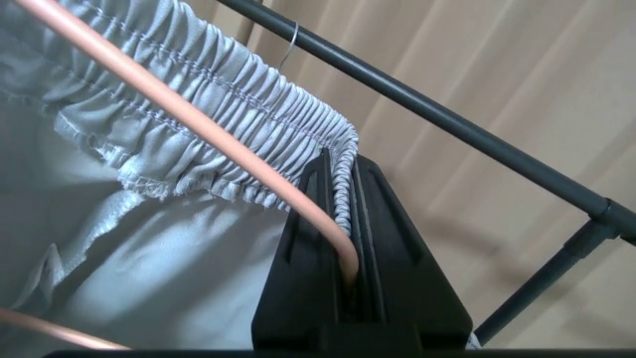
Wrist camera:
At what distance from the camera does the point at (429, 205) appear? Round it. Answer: 0.60m
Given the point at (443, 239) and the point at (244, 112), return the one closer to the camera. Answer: the point at (244, 112)
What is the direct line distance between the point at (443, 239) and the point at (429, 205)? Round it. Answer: 0.08m
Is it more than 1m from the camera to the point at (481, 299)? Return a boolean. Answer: false
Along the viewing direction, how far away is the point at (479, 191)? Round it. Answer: 0.56m
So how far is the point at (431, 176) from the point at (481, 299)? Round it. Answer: 0.31m
